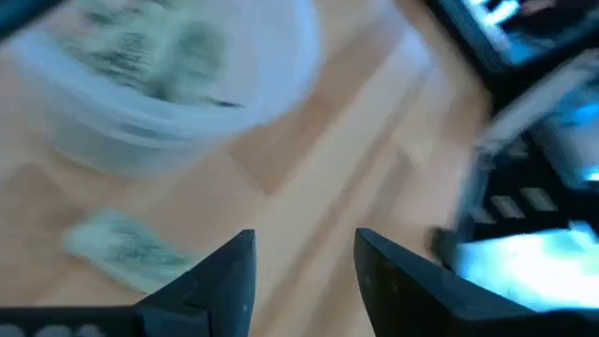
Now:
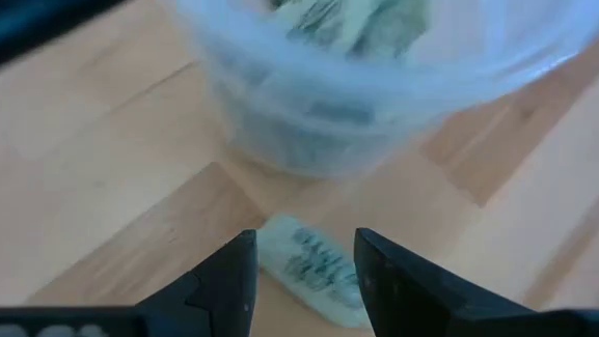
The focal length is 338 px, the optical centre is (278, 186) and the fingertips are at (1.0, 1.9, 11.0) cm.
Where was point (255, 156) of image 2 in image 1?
[74, 157]
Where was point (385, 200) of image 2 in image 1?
[194, 195]
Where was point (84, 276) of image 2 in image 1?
out of view
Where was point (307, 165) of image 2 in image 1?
[125, 166]
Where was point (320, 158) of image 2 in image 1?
[136, 160]
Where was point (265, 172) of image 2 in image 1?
[83, 171]
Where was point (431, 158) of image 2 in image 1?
[234, 157]
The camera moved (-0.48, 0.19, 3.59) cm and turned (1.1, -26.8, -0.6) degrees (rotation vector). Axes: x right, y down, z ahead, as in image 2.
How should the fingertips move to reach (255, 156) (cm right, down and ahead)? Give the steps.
In image 1: (74, 157)
Lens distortion: small
Without the rotation = (74, 157) rotated by (-1.1, 26.8, 0.6) degrees = (253, 166)
Shift in y = 166 − 156 = 10 px
Pixels from centre = 166 − 186 = -20 px
Depth = (focal length × move down − pixels from centre × move ahead) ÷ shift = (338 × 0.19 − (-20) × 3.59) ÷ 10 = (64.22 − (-71.8)) ÷ 10 = 136.02 ÷ 10 = 13.6 cm
Right of the camera = (x − centre x) × depth ÷ focal length = (255 − 278) × 13.6 ÷ 338 = -0.9 cm
Down from the camera = (y − centre y) × depth ÷ focal length = (156 − 186) × 13.6 ÷ 338 = -1.2 cm
Offset = (right, down, depth) − fingertips = (-0.9, -1.2, 13.6) − (1.0, 1.9, 11.0) = (-1.9, -3.1, 2.6) cm
Would the fingertips close on that exact spot? no
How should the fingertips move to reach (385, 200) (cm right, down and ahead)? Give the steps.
In image 1: (194, 195)
Lens distortion: small
Without the rotation = (194, 195) rotated by (-1.1, 26.8, 0.6) degrees = (355, 202)
Shift in x = 355 − 385 = -30 px
Pixels from centre = 355 − 278 = 77 px
Depth = (focal length × move right − pixels from centre × move ahead) ÷ shift = (338 × (-0.48) − 77 × 3.59) ÷ (-30) = (-162.24 − 276.43) ÷ (-30) = -438.67 ÷ (-30) = 14.6 cm
Right of the camera = (x − centre x) × depth ÷ focal length = (385 − 278) × 14.6 ÷ 338 = 4.6 cm
Down from the camera = (y − centre y) × depth ÷ focal length = (200 − 186) × 14.6 ÷ 338 = 0.6 cm
Offset = (right, down, depth) − fingertips = (4.6, 0.6, 14.6) − (1.0, 1.9, 11.0) = (3.6, -1.3, 3.6) cm
Would the fingertips close on that exact spot? no
